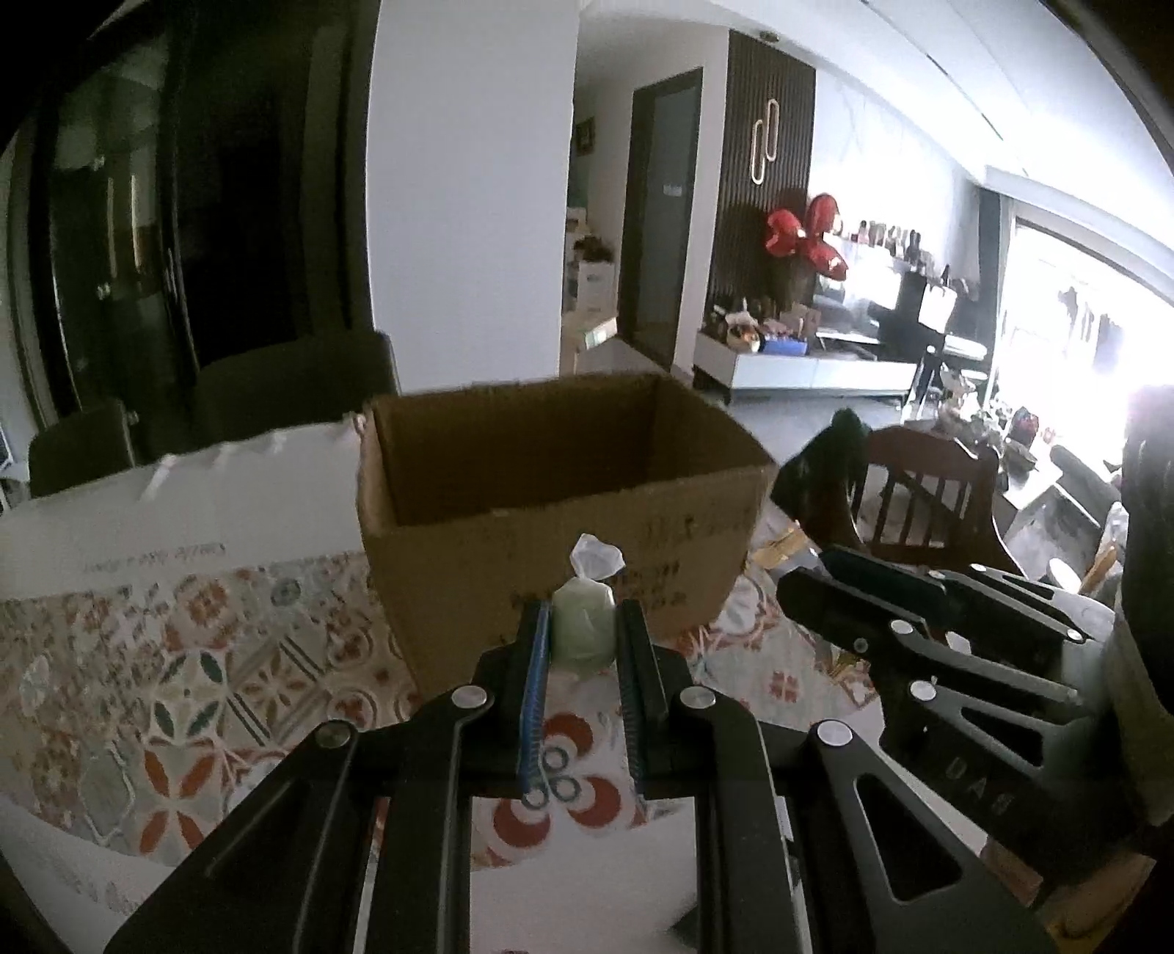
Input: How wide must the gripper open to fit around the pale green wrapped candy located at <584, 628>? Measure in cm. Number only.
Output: 1.8
